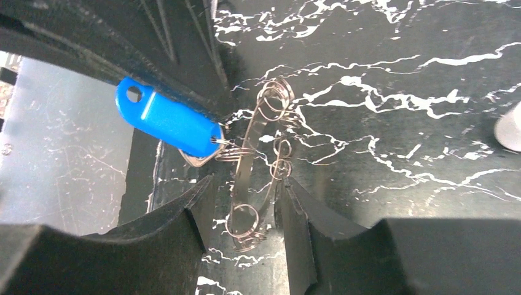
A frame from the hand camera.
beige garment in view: no
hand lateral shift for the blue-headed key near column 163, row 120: left by 3.1 cm
